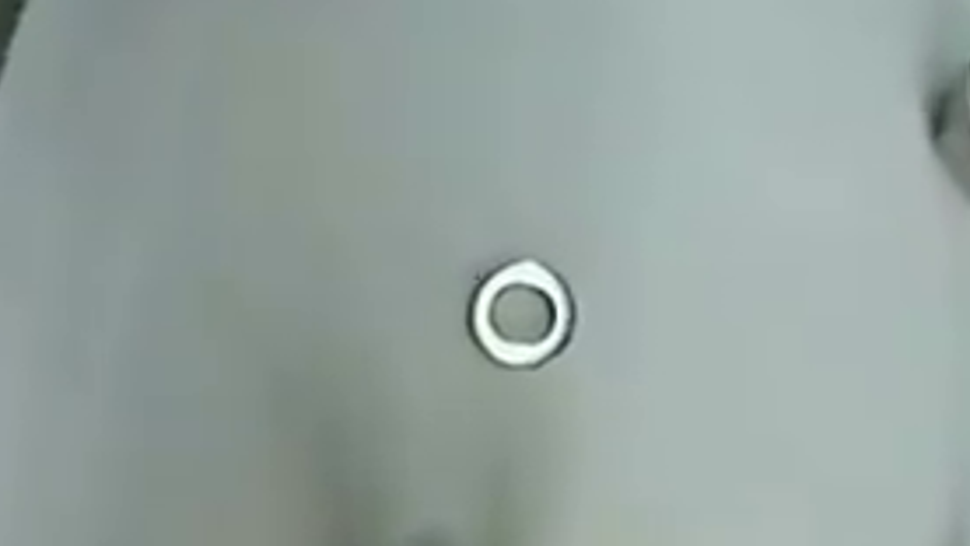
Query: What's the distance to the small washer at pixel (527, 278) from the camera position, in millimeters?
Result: 130 millimeters.
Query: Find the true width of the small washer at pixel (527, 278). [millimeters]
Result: 19 millimeters.
